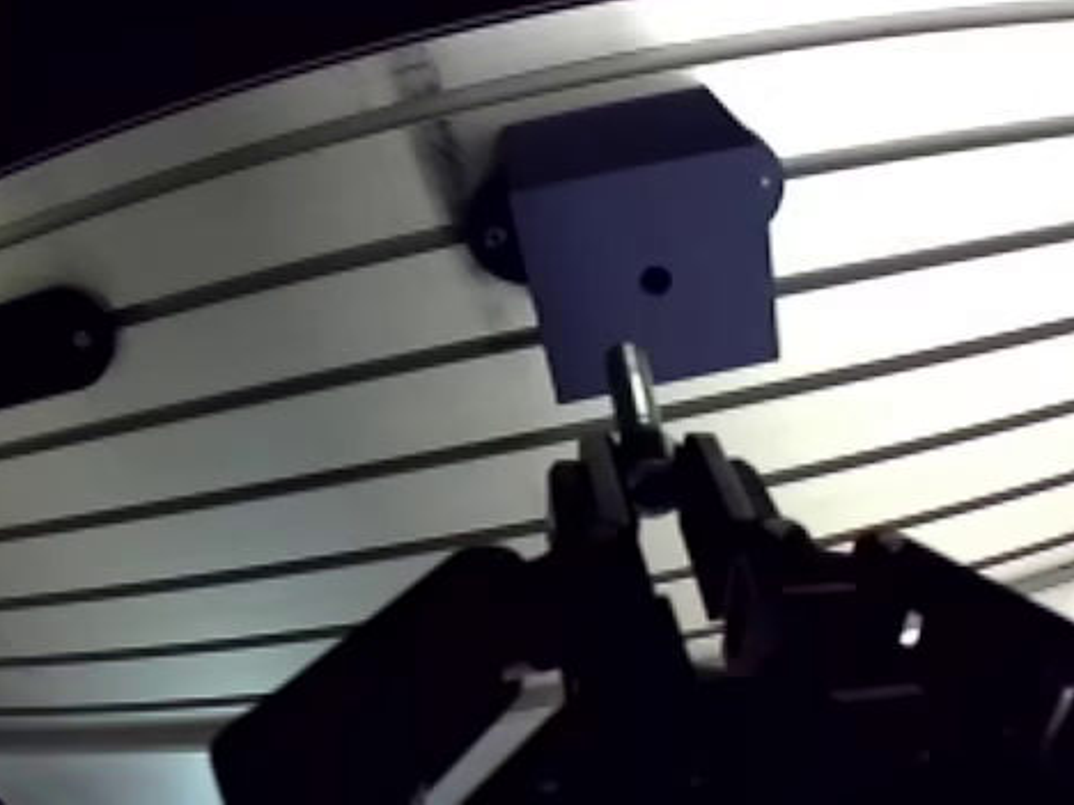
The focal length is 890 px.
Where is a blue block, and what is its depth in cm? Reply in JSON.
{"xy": [646, 241], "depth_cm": 25.3}
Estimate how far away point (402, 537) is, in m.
0.41
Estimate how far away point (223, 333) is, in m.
0.35
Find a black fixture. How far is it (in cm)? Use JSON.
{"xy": [21, 349], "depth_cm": 33.7}
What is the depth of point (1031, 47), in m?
0.28
